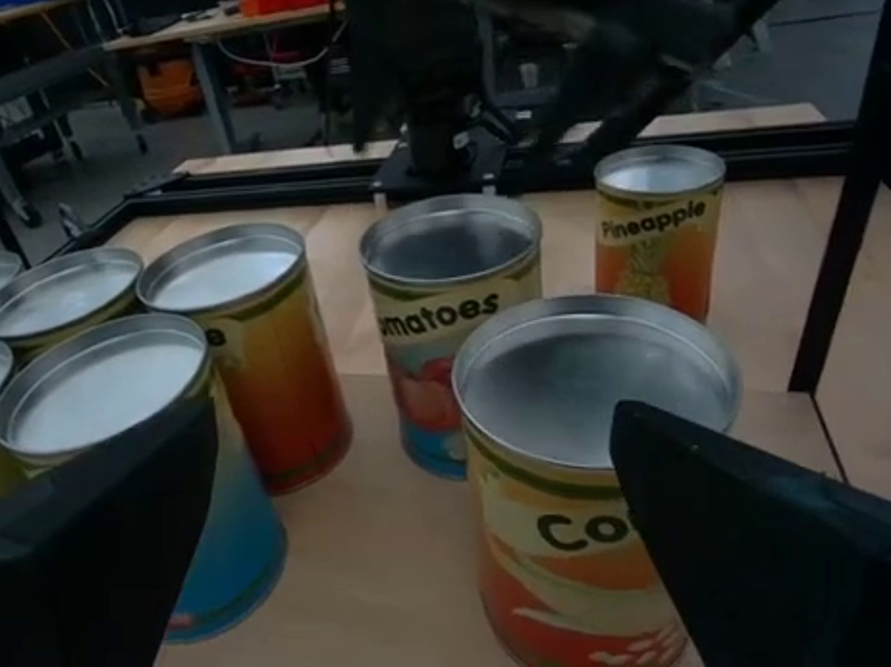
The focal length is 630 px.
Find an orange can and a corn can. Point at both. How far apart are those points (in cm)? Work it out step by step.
Orange can: pixel (658, 182), depth: about 34.1 cm
Corn can: pixel (571, 355), depth: about 16.9 cm
Gap across the image: about 13.5 cm
Depth gap = 34.1 - 16.9 = 17.2 cm
Total distance = sqrt(gap across the image^2 + depth gap^2) = sqrt(13.5^2 + 17.2^2) = 21.9 cm
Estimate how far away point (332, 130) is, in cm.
306.6
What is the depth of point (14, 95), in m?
3.17
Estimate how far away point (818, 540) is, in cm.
6.6
